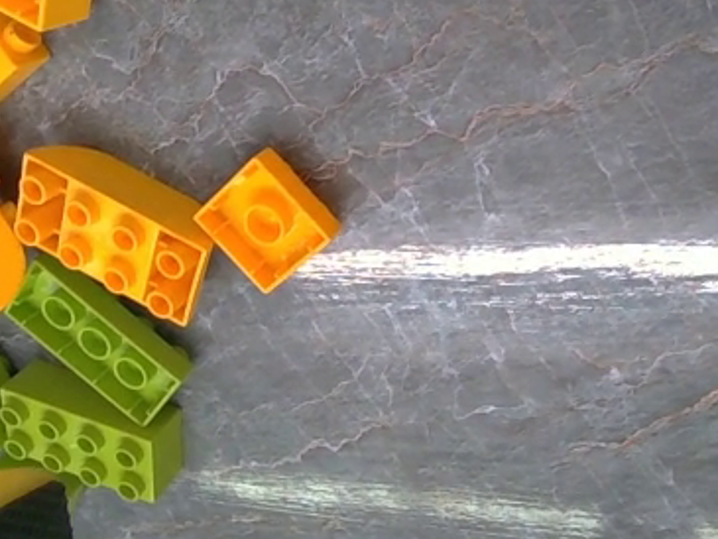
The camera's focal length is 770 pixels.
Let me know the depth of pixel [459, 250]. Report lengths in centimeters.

22.1 cm.

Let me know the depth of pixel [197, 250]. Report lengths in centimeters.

23.7 cm.

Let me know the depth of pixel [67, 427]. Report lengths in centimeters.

29.5 cm.

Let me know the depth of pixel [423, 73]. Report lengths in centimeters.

19.9 cm.

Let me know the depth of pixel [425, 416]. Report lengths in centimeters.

25.5 cm.

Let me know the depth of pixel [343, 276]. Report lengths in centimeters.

24.0 cm.

